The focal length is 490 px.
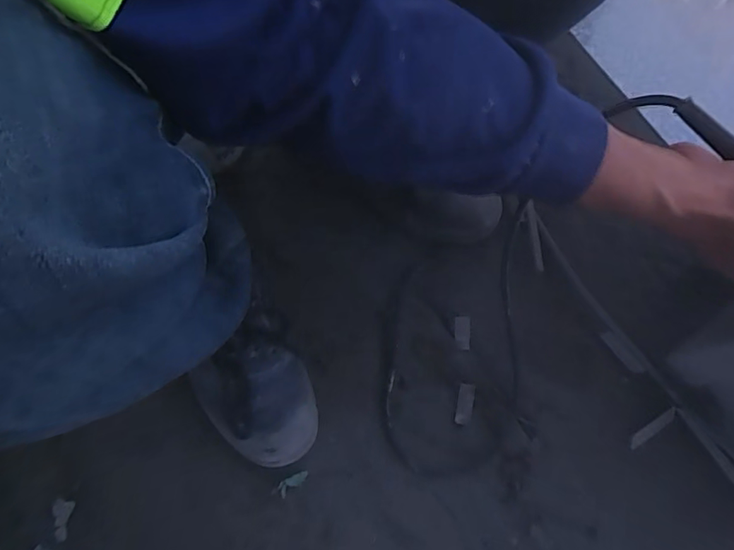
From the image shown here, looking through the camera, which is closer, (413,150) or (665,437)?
(413,150)

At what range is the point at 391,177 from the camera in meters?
0.270

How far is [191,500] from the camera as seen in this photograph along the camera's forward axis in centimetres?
48.4

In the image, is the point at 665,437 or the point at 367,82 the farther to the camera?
the point at 665,437

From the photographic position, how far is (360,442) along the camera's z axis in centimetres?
53.5

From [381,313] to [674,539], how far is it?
1.282 ft

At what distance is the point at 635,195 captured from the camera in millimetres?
270

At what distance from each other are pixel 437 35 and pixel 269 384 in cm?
35.0

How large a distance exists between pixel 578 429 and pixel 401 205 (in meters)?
0.324

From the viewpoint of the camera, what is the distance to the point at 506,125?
258 mm

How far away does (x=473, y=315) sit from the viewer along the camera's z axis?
578mm

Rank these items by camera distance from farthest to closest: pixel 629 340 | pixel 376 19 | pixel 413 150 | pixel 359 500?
pixel 629 340
pixel 359 500
pixel 413 150
pixel 376 19

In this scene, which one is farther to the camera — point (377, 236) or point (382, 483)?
point (377, 236)

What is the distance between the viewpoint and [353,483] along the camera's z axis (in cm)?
52.2

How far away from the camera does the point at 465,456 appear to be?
53.1cm

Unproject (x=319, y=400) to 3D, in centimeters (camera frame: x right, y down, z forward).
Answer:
(-5.3, 14.0, 54.0)

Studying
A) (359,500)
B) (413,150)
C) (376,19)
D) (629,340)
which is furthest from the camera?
(629,340)

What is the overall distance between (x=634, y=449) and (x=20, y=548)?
2.073 feet

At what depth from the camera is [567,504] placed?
523 mm

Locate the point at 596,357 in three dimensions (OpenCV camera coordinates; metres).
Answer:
(0.272, 0.097, 0.573)

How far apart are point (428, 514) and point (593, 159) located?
41.6 cm

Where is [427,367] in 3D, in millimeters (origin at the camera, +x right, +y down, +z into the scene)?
(70, 107, 561)

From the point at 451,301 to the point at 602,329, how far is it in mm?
185
